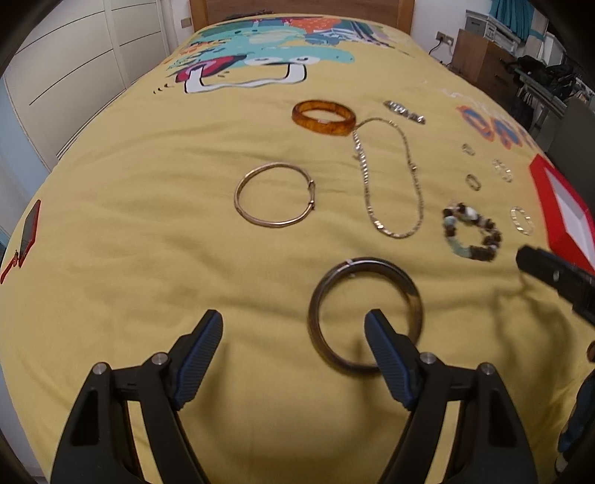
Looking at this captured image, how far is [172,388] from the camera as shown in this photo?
2.40 inches

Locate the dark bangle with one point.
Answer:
(315, 316)

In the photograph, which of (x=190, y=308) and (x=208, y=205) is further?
(x=208, y=205)

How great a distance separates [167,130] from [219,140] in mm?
106

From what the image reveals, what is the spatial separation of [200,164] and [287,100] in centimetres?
15.3

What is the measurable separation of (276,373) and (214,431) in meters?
0.058

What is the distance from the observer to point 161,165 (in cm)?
20.7

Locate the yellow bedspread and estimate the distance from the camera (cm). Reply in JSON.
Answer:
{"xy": [149, 261], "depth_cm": 15.7}

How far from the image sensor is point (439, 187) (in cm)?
18.2

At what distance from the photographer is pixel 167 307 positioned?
0.141 meters

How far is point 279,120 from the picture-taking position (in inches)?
9.12

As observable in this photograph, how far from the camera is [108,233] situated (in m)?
0.170

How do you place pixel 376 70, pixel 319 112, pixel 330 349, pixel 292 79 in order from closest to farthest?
pixel 330 349 < pixel 319 112 < pixel 292 79 < pixel 376 70

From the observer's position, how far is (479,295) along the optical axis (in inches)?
5.16

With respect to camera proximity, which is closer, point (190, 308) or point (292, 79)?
point (190, 308)

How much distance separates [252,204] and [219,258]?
5.1 cm

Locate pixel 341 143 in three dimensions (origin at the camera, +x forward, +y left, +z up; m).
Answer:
(0.210, -0.048, 0.109)

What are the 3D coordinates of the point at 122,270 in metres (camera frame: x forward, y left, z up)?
(0.153, 0.145, -0.016)

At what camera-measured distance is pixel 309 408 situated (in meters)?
0.110
